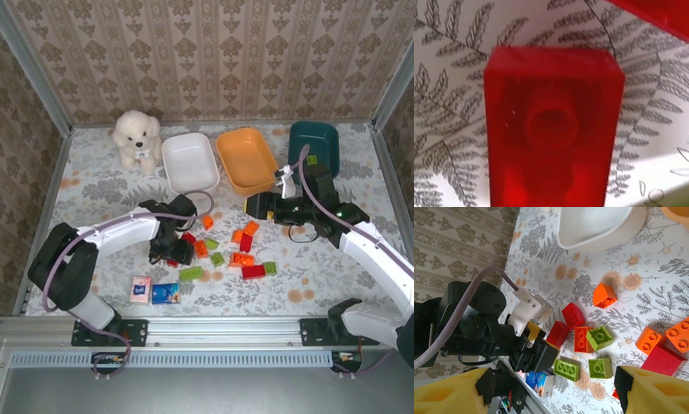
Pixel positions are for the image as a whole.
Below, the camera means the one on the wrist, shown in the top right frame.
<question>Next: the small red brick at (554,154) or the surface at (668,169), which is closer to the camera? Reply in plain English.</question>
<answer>The small red brick at (554,154) sits closer.</answer>
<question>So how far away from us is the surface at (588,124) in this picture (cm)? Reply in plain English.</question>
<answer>That's 7.9 cm.</answer>
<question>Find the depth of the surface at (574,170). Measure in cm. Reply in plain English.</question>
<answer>8.5 cm.</answer>
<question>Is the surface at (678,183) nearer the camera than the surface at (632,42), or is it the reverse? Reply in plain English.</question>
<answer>The nearer one is the surface at (632,42).</answer>
